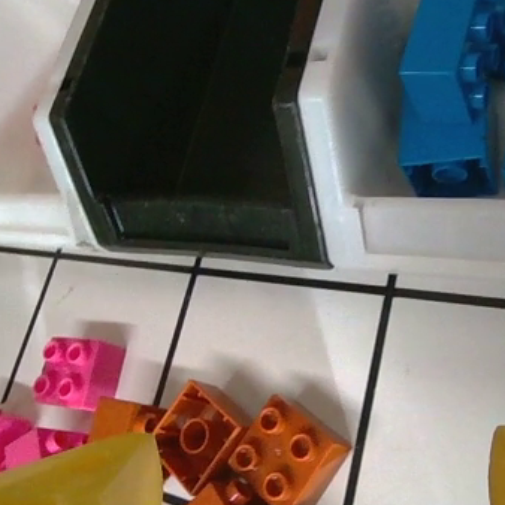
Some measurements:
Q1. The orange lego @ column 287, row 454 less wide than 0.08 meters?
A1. Yes.

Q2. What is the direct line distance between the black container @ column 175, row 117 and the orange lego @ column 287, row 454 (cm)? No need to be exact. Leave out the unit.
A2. 18

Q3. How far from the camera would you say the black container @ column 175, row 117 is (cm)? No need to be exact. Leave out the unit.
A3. 30

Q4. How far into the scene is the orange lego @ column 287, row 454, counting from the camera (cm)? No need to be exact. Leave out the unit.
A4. 21

